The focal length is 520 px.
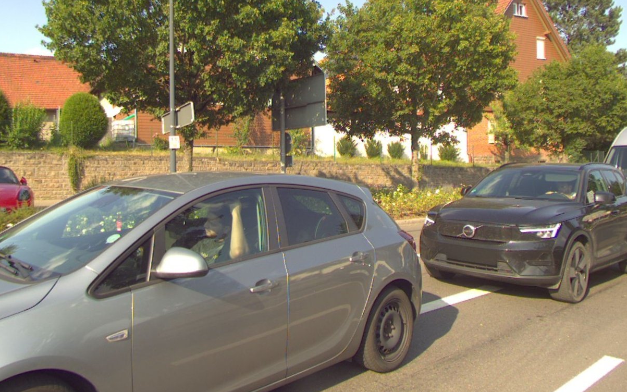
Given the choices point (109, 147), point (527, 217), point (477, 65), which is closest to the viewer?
point (527, 217)

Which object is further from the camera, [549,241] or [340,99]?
[340,99]

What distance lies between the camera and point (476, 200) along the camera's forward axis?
7.00 meters

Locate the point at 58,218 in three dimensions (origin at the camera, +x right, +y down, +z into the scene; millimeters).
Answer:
(-1756, 151, 3384)

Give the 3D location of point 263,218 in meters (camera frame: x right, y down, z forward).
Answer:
(-0.33, 0.14, 3.36)

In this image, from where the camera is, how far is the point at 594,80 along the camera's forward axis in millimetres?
24341

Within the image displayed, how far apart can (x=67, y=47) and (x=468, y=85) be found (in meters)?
13.3

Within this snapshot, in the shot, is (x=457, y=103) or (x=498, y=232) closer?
(x=498, y=232)

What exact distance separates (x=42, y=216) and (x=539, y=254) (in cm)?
514

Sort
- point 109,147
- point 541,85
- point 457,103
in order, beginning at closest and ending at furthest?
point 457,103 → point 109,147 → point 541,85

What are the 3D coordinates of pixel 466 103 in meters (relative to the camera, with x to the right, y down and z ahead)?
(5.80, -3.45, 20.76)

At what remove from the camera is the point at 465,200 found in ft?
23.4

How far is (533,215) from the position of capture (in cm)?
634

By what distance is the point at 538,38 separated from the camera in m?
38.8

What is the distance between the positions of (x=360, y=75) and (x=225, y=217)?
15798 mm

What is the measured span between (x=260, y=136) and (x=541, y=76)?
13.8m

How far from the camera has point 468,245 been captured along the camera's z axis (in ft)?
21.7

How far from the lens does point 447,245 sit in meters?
6.72

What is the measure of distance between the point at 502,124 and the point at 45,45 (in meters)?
29.3

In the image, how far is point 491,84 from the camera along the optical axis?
17.9m

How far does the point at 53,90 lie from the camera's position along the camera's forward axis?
36.3 meters

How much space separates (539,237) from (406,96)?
42.2 ft

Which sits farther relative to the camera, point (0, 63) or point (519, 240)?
point (0, 63)
